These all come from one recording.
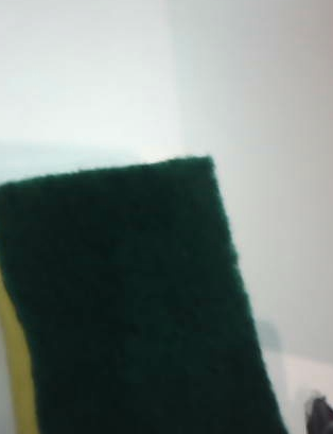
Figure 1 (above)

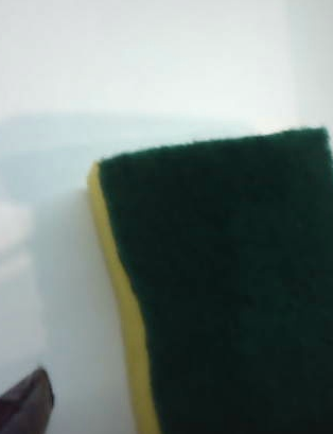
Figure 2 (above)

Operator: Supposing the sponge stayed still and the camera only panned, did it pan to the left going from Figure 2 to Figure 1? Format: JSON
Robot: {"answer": "no"}
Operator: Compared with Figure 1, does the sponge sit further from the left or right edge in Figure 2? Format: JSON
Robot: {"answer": "left"}
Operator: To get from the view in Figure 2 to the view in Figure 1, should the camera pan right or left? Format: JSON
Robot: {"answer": "right"}
